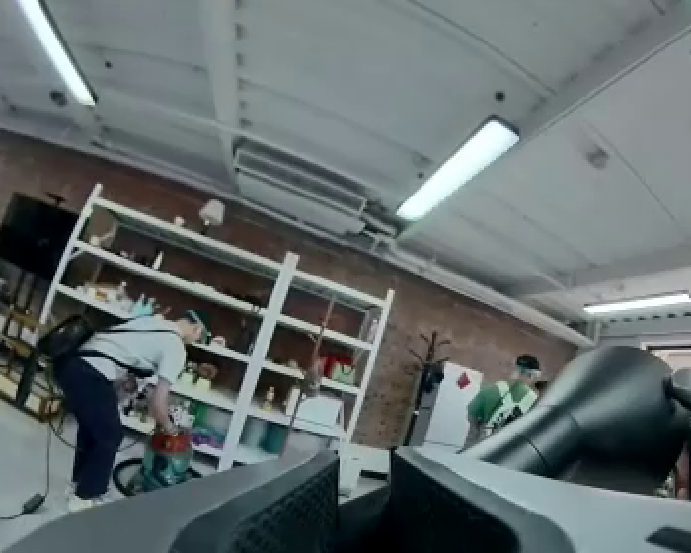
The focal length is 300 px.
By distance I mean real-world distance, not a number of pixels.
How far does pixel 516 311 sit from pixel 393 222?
2.075 metres

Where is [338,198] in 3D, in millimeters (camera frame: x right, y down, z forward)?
(-67, -737, 2768)

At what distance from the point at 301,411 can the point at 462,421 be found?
1.712 metres

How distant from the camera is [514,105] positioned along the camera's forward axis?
149.6 centimetres

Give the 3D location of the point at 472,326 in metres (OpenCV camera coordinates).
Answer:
(1.701, 0.655, 3.695)

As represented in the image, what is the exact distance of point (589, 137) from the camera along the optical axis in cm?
142.8

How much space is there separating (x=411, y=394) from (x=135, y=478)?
2868mm

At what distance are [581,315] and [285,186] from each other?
4493 mm

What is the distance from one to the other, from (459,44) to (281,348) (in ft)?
9.381

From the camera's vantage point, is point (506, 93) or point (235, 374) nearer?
point (506, 93)

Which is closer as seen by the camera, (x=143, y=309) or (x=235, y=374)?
(x=143, y=309)

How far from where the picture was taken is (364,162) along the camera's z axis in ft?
8.318

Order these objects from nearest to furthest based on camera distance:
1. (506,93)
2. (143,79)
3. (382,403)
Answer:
(506,93) < (143,79) < (382,403)

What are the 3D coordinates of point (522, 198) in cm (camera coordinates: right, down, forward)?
(144.5, -67.4, 220.0)

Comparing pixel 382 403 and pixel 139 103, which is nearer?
pixel 139 103

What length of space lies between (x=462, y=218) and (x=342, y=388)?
1992 mm

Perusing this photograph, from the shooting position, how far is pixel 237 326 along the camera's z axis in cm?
283.0

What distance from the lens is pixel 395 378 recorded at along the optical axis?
329.5 centimetres

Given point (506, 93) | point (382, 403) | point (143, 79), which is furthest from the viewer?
point (382, 403)

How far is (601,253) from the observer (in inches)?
92.74

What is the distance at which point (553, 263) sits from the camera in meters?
2.898

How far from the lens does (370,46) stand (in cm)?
149.1

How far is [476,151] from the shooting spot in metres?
1.483
